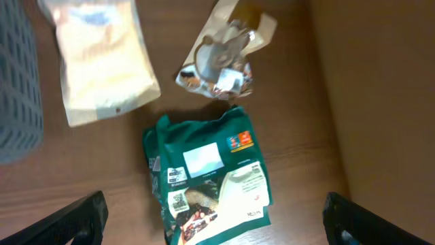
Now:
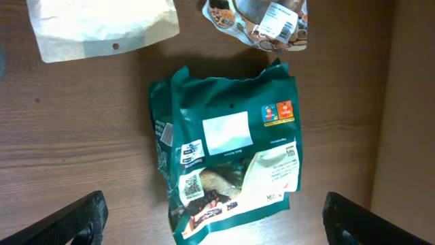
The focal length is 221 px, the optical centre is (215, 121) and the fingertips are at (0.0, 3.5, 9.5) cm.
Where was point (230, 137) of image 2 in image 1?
[206, 162]
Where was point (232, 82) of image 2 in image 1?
[203, 124]
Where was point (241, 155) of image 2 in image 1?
[216, 176]
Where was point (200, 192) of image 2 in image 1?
[185, 206]
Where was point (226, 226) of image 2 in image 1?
[215, 243]
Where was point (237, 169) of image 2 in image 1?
[214, 186]
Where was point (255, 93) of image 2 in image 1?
[220, 129]
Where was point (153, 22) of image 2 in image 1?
[142, 91]
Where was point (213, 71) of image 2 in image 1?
[190, 119]
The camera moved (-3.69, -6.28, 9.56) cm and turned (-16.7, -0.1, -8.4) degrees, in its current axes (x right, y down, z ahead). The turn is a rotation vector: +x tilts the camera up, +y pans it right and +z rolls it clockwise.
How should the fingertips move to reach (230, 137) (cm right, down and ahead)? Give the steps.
In image 1: (206, 162)
Lens distortion: small
Without the rotation = (206, 162) rotated by (16.7, 0.1, 8.4) degrees = (205, 96)
Disparity in y = 96 − 137 = -41 px
Pixels from centre = 96 − 121 = -25 px
Depth = (focal length × move down − pixels from centre × move ahead) / disparity = (221 × (-6.28) − (-25) × 9.56) / (-41) = (-1387.88 − (-239)) / (-41) = -1148.88 / (-41) = 28.0 cm
Right of the camera = (x − centre x) × depth / focal length = (230 − 215) × 28.0 / 221 = 1.9 cm
Down from the camera = (y − centre y) × depth / focal length = (137 − 121) × 28.0 / 221 = 2.0 cm
Offset = (right, down, depth) − fingertips = (1.9, 2.0, 28.0) − (0.0, 3.5, 9.5) = (1.9, -1.5, 18.5) cm
Between the fingers? no
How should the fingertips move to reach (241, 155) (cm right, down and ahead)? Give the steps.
In image 1: (216, 176)
Lens distortion: small
Without the rotation = (216, 176) rotated by (16.7, 0.1, 8.4) degrees = (213, 110)
Disparity in y = 110 − 155 = -45 px
Pixels from centre = 110 − 121 = -11 px
Depth = (focal length × move down − pixels from centre × move ahead) / disparity = (221 × (-6.28) − (-11) × 9.56) / (-45) = (-1387.88 − (-105.16)) / (-45) = -1282.72 / (-45) = 28.5 cm
Right of the camera = (x − centre x) × depth / focal length = (241 − 215) × 28.5 / 221 = 3.4 cm
Down from the camera = (y − centre y) × depth / focal length = (155 − 121) × 28.5 / 221 = 4.4 cm
Offset = (right, down, depth) − fingertips = (3.4, 4.4, 28.5) − (0.0, 3.5, 9.5) = (3.4, 0.9, 19.0) cm
Between the fingers? no
